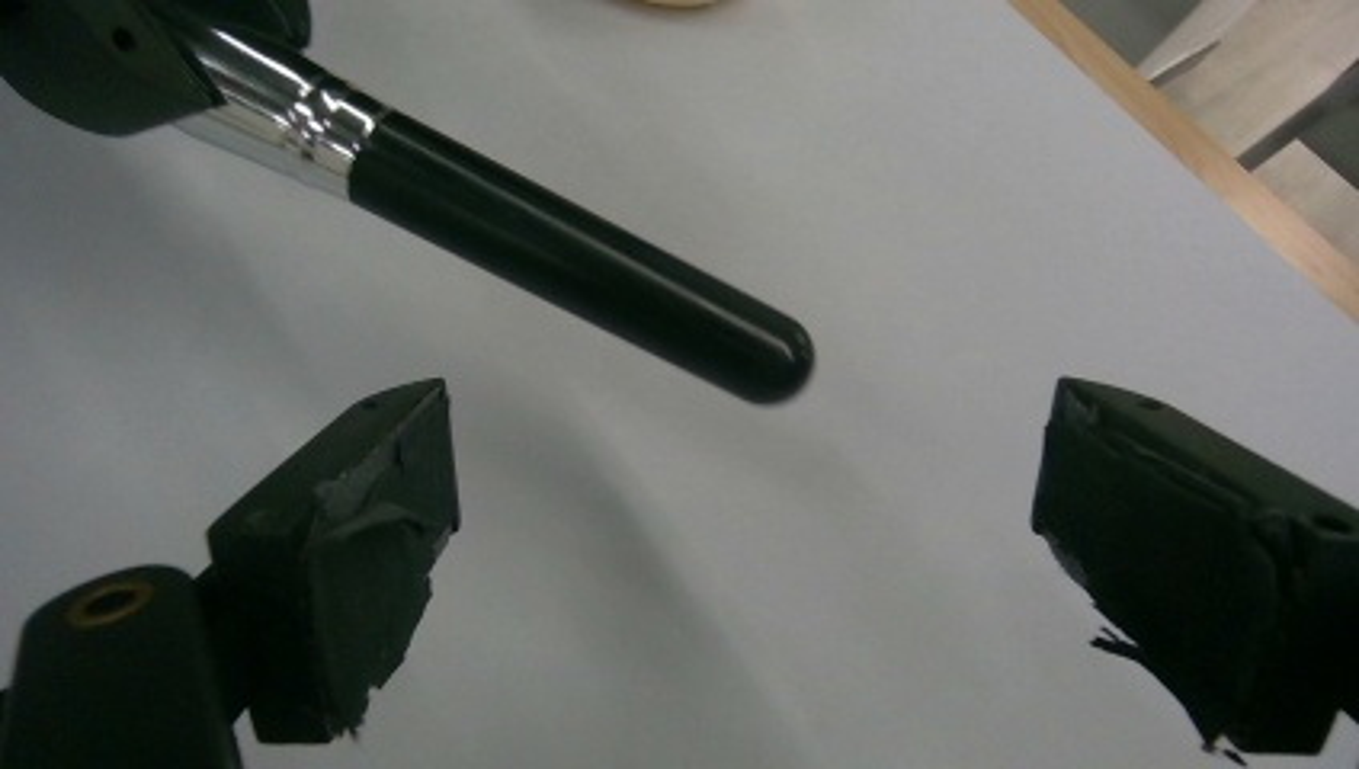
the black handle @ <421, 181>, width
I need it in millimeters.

14 mm.

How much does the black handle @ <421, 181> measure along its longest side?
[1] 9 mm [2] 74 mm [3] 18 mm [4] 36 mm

[2] 74 mm

